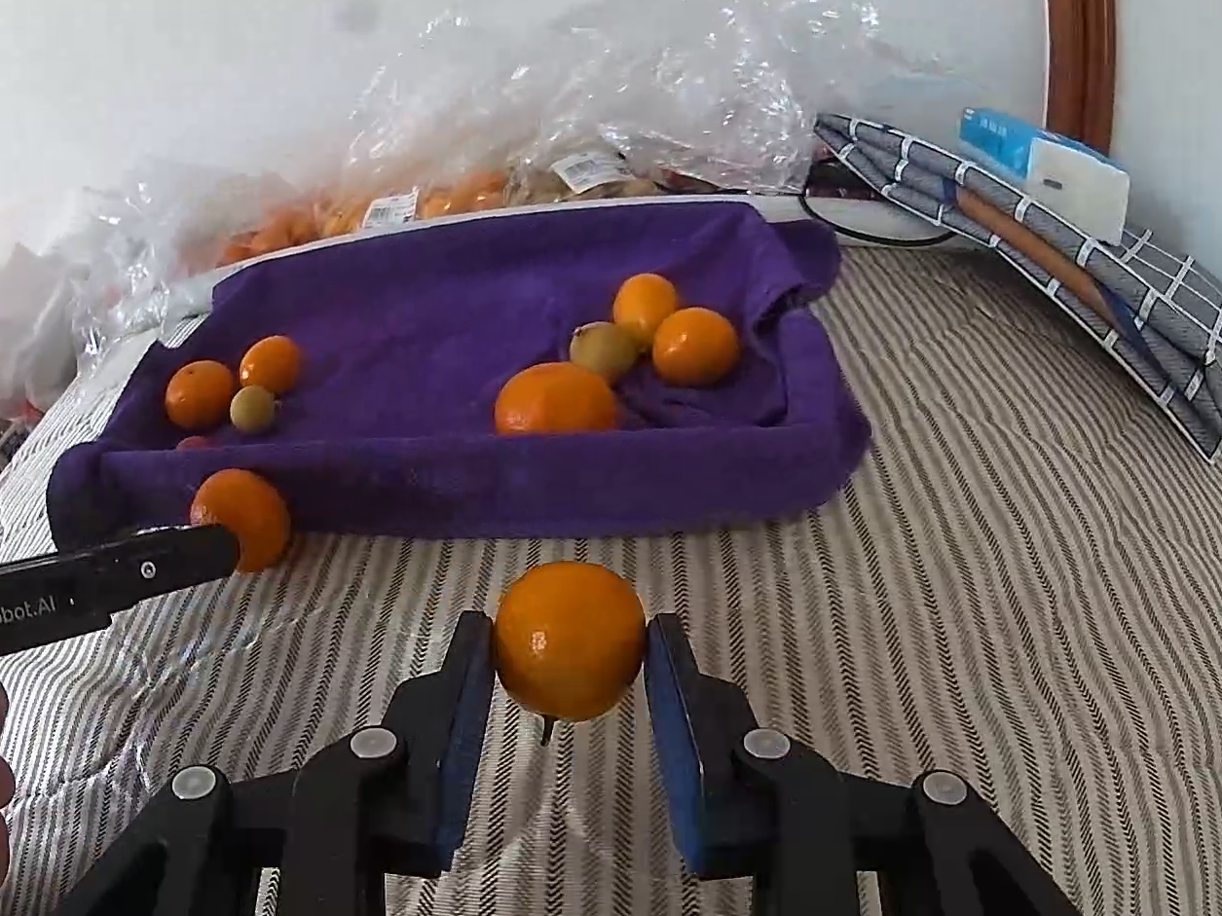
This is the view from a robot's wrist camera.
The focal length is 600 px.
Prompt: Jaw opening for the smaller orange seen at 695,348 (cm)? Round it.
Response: 3 cm

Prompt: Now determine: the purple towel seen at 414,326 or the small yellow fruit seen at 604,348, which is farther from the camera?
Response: the purple towel

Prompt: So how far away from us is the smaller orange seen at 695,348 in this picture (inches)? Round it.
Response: 9 in

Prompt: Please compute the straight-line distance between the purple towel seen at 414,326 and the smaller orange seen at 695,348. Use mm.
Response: 165 mm

